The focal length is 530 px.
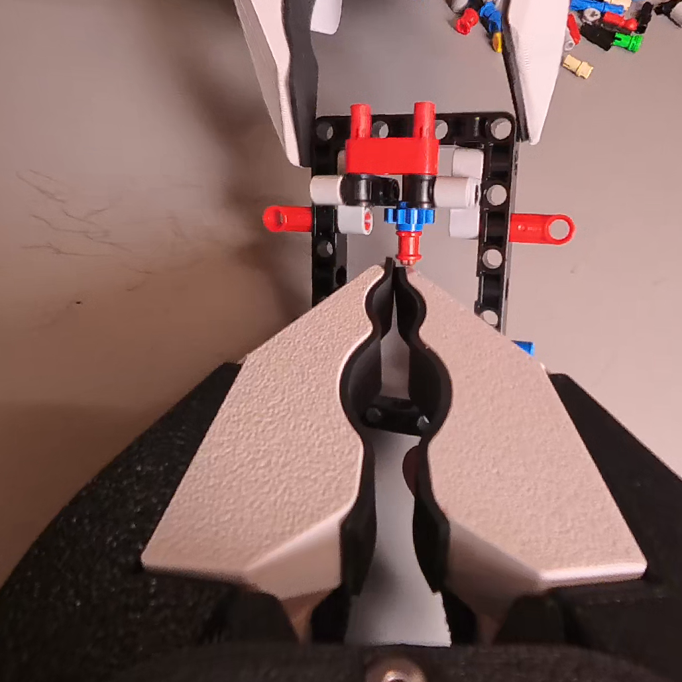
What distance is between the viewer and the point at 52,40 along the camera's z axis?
0.231 metres

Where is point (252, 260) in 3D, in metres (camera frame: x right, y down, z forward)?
(-0.029, -0.029, 0.193)

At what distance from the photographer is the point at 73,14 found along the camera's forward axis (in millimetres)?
235

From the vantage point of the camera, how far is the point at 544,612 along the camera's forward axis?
5.8 cm

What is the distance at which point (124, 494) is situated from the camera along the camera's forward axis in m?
0.078

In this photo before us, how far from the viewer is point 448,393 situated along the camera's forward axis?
92 mm

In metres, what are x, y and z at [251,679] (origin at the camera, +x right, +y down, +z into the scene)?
(-0.008, 0.032, 0.053)

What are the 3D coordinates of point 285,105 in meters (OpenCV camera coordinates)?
(-0.013, -0.061, 0.138)

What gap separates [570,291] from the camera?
18.3 cm

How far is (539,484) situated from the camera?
72 millimetres

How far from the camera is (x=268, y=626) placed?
6.0 centimetres

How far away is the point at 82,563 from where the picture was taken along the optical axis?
0.069m
